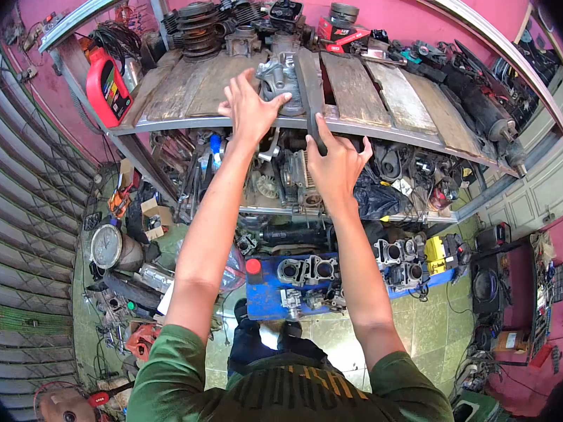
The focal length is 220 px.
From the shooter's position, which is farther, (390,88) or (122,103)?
(390,88)

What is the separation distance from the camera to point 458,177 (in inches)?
59.69

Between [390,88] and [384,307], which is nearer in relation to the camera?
[384,307]

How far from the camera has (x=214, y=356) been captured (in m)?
1.115

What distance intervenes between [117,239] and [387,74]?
1643 mm

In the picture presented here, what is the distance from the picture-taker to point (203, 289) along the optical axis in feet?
0.964

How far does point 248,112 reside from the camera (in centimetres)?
34.9

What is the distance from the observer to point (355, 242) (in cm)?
34.1

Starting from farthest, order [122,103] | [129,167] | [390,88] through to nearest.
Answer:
[129,167] > [390,88] > [122,103]

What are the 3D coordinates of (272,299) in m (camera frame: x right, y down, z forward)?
(-0.035, 0.370, 0.852)

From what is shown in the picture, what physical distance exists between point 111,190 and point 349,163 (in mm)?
1999

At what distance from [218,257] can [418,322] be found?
63.24 inches

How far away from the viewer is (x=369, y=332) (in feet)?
1.024

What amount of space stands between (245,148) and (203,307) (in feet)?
0.857

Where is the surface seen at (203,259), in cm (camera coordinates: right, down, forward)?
(-11.7, 7.4, 30.8)

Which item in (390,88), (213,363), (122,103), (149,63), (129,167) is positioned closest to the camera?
(122,103)

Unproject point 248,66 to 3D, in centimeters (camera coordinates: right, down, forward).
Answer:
(-9.9, -45.4, 56.4)

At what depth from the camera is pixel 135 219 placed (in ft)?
4.743

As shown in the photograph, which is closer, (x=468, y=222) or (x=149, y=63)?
(x=149, y=63)

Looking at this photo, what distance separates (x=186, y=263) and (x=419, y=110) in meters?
0.720

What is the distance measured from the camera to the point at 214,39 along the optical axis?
541mm

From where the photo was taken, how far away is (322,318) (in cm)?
125.2

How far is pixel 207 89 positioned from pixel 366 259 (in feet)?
1.820
